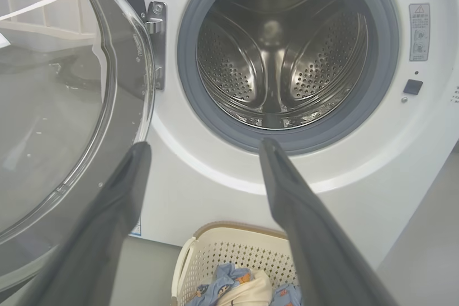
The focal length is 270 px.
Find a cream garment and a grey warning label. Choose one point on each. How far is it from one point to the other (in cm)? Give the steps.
Cream garment: at (258, 291), depth: about 49.8 cm
Grey warning label: at (420, 10), depth: about 37.4 cm
Offset in the image plane: about 51.2 cm
Depth offset = 49.8 - 37.4 = 12.4 cm
Distance = sqrt(offset in the image plane^2 + depth offset^2) = sqrt(51.2^2 + 12.4^2) = 52.7 cm
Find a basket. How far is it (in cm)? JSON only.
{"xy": [228, 242], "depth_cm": 57.1}
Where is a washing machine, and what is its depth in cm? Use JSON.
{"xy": [305, 3], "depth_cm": 68.5}
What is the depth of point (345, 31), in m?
0.704
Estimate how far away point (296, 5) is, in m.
0.691
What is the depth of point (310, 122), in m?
0.500
